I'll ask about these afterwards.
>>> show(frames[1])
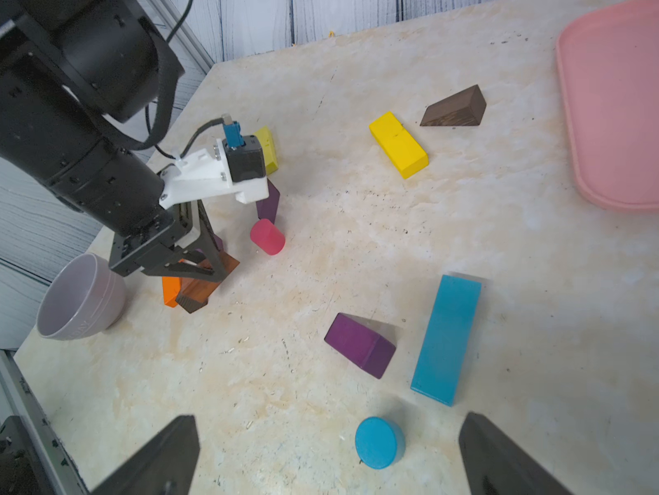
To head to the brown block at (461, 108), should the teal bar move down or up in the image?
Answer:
up
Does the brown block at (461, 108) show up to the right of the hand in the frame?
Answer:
Yes
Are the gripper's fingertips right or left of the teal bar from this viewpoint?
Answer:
left
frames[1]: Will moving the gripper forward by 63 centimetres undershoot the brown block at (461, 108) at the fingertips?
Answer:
No
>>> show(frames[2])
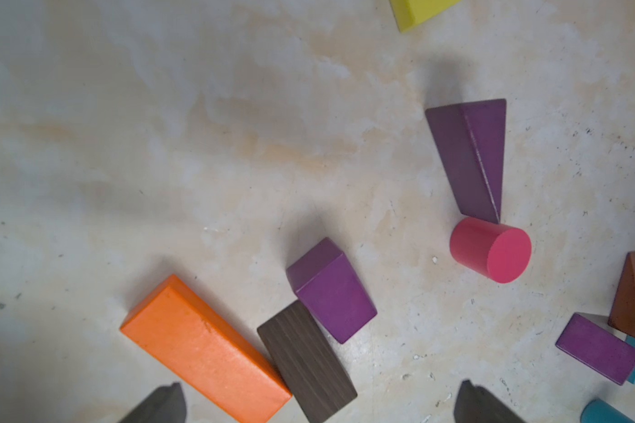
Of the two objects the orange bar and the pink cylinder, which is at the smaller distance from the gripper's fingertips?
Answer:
orange bar
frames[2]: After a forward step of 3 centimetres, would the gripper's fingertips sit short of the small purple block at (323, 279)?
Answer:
Yes
